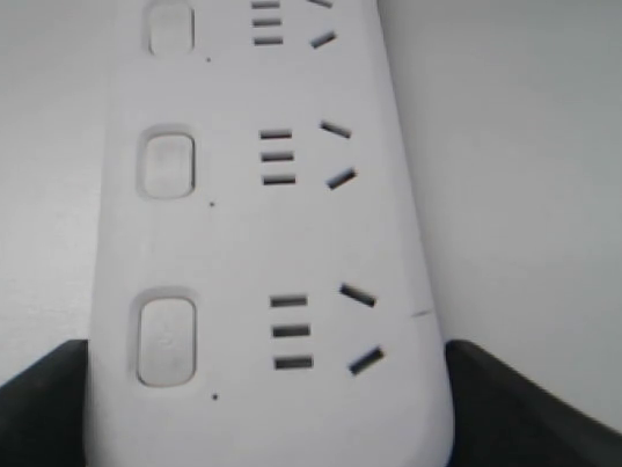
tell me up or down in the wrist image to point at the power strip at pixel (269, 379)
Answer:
up
